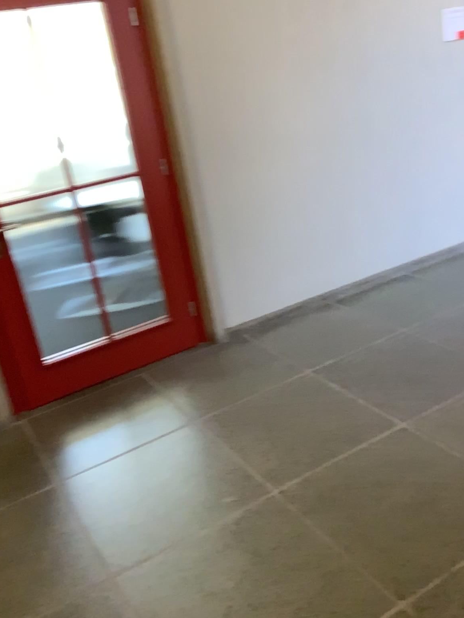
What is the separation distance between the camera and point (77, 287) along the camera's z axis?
136 inches

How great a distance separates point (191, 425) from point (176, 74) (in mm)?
1866

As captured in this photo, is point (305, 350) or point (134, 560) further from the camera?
point (305, 350)

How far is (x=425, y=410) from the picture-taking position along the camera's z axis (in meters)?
2.85

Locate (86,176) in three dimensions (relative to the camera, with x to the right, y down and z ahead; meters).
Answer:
(-0.76, -0.69, 3.29)

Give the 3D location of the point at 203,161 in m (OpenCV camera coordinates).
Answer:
(-0.16, -0.84, 3.59)

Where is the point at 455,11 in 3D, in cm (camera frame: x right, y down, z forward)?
(148, -197, 409)

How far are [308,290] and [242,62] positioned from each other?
1506mm

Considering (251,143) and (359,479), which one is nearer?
(359,479)

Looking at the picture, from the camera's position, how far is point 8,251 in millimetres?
3193

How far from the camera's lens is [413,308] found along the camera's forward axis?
3882 mm

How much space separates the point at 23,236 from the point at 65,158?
451 millimetres

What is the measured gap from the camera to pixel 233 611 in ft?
6.59

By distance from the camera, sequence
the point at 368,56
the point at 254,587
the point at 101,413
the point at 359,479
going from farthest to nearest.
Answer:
the point at 368,56, the point at 101,413, the point at 359,479, the point at 254,587

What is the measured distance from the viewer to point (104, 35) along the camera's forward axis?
10.3 ft

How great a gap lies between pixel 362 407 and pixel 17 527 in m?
1.56

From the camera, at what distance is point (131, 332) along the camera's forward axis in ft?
12.2

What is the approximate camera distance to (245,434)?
292 cm

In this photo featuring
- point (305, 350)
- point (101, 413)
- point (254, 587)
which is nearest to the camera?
point (254, 587)

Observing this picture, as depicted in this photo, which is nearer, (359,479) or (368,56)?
(359,479)

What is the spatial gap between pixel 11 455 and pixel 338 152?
2620 mm

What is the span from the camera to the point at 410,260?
4.50m

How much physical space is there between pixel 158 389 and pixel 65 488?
849mm
